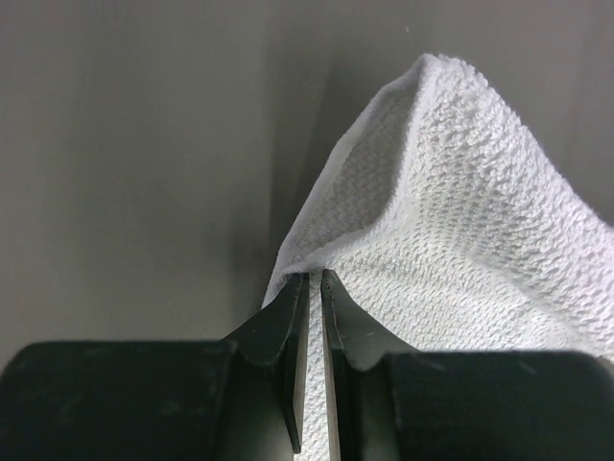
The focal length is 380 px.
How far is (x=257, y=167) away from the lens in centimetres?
14.0

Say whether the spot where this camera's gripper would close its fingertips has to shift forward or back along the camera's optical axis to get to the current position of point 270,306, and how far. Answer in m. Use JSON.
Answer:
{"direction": "back", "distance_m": 0.046}

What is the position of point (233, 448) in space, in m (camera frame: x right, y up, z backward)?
(-0.009, -0.025, -0.043)

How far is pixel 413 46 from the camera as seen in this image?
0.16m

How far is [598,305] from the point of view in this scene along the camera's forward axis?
16.3 cm

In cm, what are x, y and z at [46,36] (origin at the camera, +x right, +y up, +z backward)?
(-7.7, 5.6, -10.7)

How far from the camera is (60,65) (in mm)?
110

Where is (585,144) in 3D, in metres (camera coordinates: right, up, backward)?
(0.157, 0.050, -0.213)

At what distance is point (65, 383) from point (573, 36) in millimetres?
250

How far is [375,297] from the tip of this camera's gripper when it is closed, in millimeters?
34

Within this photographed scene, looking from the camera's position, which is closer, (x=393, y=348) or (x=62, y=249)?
(x=393, y=348)

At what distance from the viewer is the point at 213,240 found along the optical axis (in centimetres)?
13.8

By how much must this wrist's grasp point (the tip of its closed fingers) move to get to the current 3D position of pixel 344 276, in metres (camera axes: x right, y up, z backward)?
(0.013, 0.000, -0.009)

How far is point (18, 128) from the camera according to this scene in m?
0.11

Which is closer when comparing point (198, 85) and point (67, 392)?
point (67, 392)

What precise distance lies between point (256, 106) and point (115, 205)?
0.06 m

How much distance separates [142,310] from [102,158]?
54 mm

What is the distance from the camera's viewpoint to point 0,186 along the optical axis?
0.360ft

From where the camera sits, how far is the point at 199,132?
0.423 feet

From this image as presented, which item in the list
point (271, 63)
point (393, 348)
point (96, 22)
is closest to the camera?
point (393, 348)

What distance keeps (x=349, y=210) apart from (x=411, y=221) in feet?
0.09

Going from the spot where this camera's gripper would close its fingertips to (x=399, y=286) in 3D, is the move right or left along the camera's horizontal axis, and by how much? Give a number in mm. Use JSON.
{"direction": "right", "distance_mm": 39}

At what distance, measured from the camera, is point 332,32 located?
0.14 meters

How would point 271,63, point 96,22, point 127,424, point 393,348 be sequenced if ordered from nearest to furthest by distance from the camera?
point 127,424
point 393,348
point 96,22
point 271,63

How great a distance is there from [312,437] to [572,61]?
0.753 ft

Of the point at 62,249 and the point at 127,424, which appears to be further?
the point at 62,249

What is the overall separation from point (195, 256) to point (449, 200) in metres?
0.10
